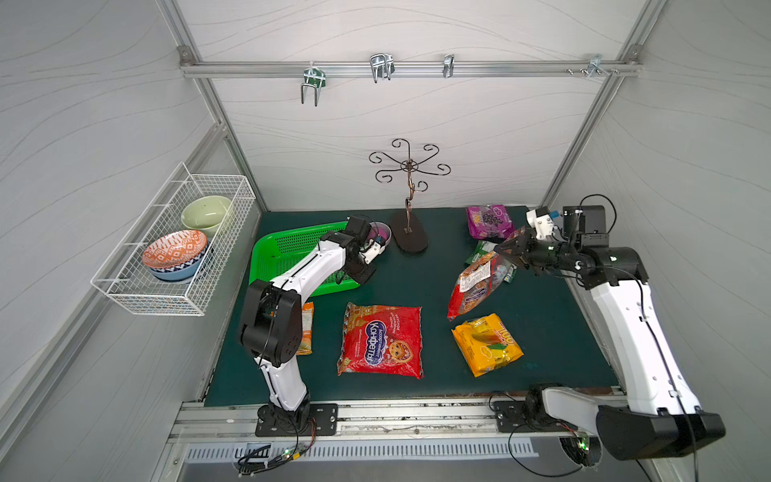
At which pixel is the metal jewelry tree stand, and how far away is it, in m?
(409, 230), 1.145 m
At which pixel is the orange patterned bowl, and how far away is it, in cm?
(170, 249), 64.3 cm
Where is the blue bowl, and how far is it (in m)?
(184, 271), 0.580 m
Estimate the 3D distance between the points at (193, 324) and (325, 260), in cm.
52.4
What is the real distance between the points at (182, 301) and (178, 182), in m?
0.355
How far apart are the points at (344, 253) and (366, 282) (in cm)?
19.4
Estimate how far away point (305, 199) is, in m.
1.251
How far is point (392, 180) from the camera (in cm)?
86.4
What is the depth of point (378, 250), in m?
0.863
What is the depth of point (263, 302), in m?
0.514
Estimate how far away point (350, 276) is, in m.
0.840
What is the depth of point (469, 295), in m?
0.753
